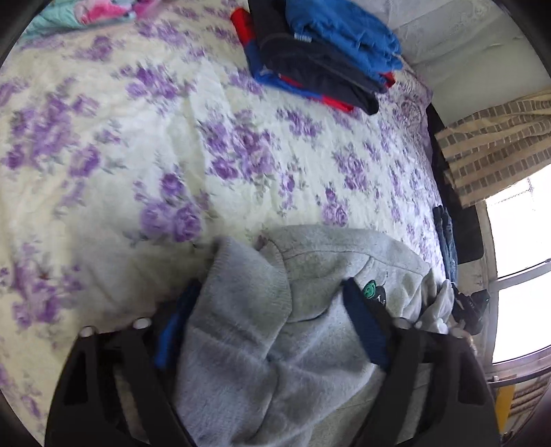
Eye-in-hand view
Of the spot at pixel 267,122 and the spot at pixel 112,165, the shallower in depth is the spot at pixel 112,165.
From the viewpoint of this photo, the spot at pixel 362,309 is 9 cm away.
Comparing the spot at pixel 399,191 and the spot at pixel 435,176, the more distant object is the spot at pixel 435,176.
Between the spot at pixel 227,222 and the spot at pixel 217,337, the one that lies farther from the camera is the spot at pixel 227,222.
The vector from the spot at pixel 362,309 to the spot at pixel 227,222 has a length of 10 cm.
